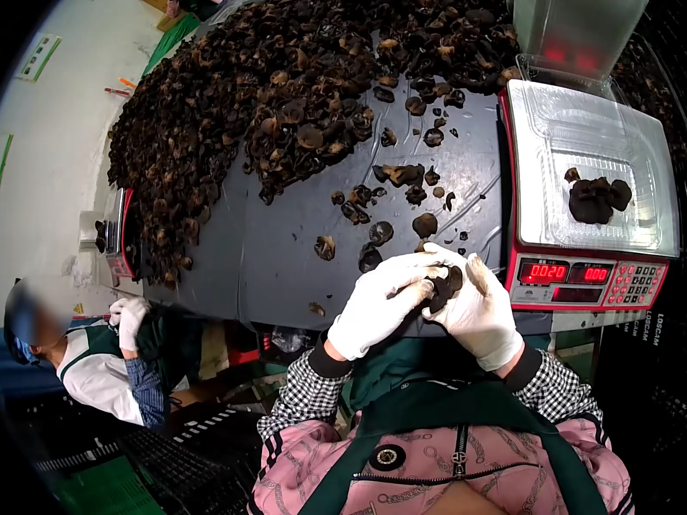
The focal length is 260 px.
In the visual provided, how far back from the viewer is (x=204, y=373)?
0.85 m

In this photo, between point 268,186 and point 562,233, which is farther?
point 268,186

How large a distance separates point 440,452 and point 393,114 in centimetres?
47.4

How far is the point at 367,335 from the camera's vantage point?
0.28 m

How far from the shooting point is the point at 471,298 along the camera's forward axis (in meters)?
0.29

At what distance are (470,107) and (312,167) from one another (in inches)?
11.44

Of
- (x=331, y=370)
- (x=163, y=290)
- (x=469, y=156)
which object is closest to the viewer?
(x=331, y=370)

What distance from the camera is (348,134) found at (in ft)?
1.28

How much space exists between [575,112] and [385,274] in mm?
330

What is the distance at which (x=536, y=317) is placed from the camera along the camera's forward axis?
0.31 meters

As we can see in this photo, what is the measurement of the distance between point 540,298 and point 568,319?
0.322 ft

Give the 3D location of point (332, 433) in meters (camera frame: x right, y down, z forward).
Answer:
(-0.020, 0.223, 0.281)

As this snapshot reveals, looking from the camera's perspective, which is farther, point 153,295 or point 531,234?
point 153,295

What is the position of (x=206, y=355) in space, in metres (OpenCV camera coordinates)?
(-0.535, 0.371, 0.865)

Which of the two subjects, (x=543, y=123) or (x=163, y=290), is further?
(x=163, y=290)

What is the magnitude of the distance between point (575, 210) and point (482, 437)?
258mm

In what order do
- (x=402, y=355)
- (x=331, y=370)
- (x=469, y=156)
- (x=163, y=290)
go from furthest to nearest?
(x=163, y=290) > (x=402, y=355) > (x=469, y=156) > (x=331, y=370)

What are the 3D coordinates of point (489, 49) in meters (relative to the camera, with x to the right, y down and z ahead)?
(0.224, -0.339, 0.274)

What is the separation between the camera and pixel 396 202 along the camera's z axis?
39.4 centimetres

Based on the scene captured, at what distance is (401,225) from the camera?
1.281 feet

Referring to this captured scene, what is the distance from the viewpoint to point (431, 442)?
7.38 inches

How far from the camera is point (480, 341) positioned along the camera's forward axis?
268 millimetres

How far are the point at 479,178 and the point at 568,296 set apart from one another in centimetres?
21.8
